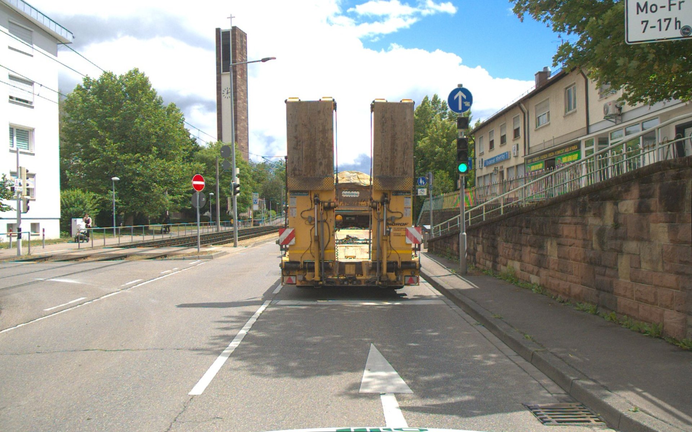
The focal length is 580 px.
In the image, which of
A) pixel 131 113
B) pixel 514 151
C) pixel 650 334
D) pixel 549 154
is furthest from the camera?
pixel 131 113

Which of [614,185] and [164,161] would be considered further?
[164,161]

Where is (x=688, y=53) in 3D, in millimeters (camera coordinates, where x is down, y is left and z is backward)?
(-2224, -4936, -8533)

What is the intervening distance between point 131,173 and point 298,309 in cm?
4068

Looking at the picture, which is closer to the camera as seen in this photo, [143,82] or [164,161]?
[143,82]

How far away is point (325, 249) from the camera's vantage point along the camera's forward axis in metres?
10.1

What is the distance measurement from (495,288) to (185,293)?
5.96 metres

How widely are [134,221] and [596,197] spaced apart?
47526 millimetres

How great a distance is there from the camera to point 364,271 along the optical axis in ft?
34.4

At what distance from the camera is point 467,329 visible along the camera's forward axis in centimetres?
779

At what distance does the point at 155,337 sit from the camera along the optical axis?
24.2ft

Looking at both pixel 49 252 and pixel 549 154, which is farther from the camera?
pixel 549 154

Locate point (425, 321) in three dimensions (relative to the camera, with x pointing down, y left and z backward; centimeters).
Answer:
(150, -107, -841)

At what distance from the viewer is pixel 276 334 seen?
24.3 feet

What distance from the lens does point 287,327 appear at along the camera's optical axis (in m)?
7.88

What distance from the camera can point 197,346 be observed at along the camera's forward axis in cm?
686

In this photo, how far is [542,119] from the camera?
108 ft

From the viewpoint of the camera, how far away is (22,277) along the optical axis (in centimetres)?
381

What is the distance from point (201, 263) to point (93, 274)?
13.8 ft

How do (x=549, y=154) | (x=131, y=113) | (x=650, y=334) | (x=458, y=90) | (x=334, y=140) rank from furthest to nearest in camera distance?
(x=131, y=113) → (x=549, y=154) → (x=458, y=90) → (x=334, y=140) → (x=650, y=334)

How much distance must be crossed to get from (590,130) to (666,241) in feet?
71.9

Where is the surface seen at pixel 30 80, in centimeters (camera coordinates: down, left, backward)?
(-748, 1900, -3446)

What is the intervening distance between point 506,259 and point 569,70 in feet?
13.3
